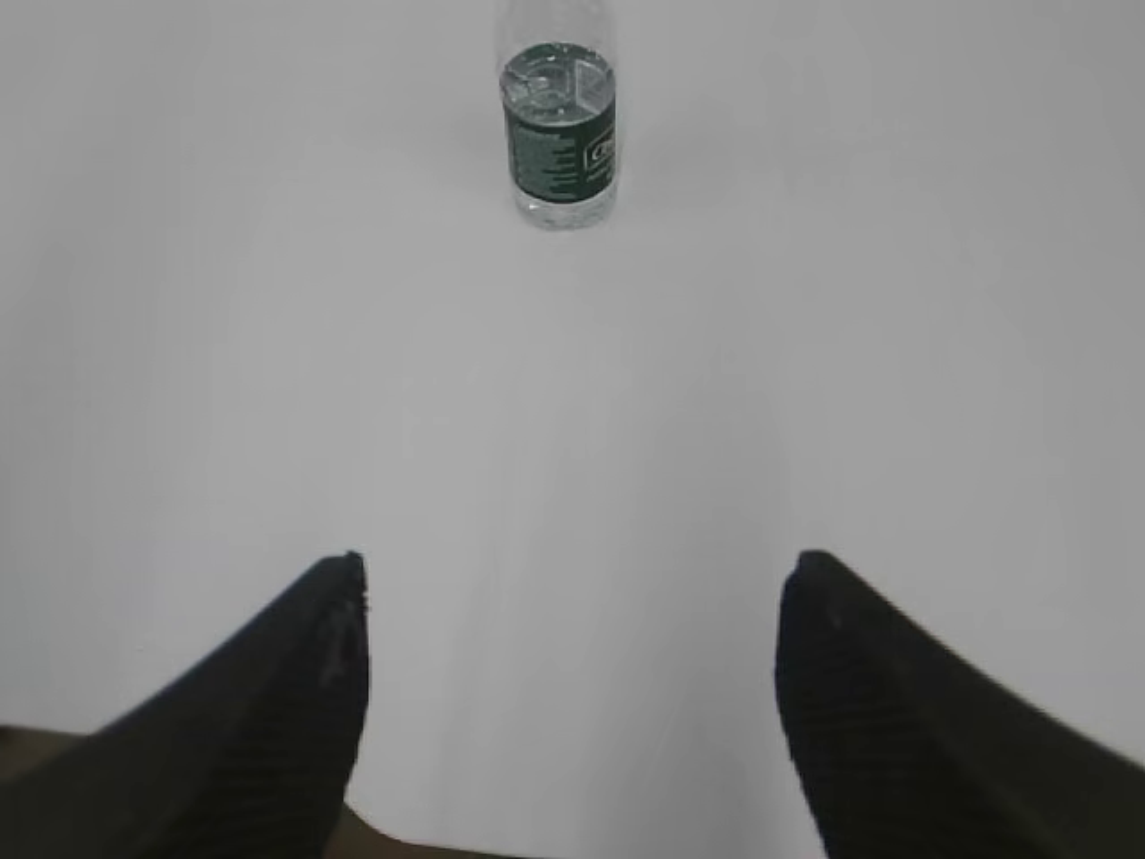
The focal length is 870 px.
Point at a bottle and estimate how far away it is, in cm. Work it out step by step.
Location: (555, 43)
Edge pixels: (507, 115), (616, 112)
Apparent span = √((616 − 507)² + (115 − 112)²) = 109 px
Real span ≈ 5.4 cm
Distance = focal length × real span / apparent span = 870 × 5.4 / 109 = 43.1 cm
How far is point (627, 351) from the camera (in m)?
0.455
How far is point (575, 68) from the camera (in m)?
0.409
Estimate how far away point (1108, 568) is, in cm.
39.3
